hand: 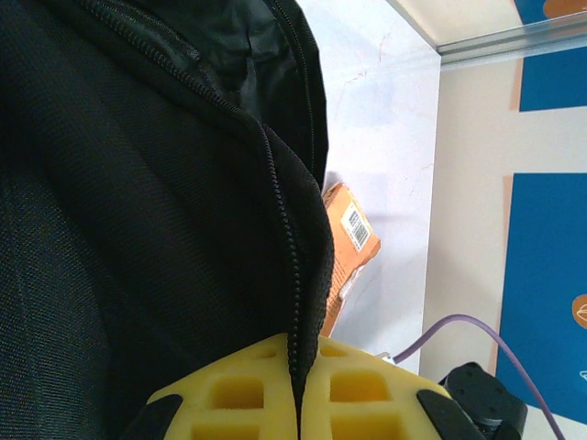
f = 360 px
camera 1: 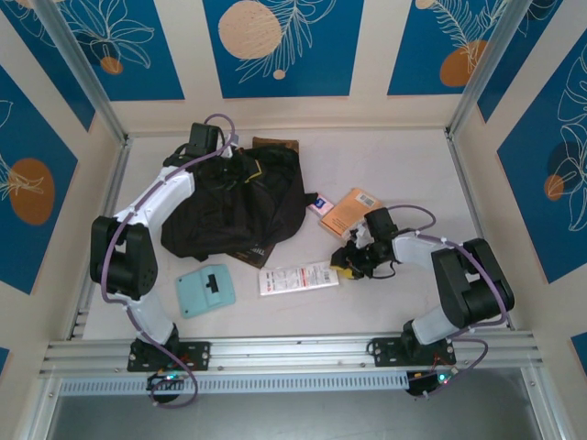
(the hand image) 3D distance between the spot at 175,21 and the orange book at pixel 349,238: 0.290 m.
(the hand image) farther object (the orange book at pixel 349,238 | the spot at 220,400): The orange book at pixel 349,238.
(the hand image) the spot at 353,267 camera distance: 0.430 m.
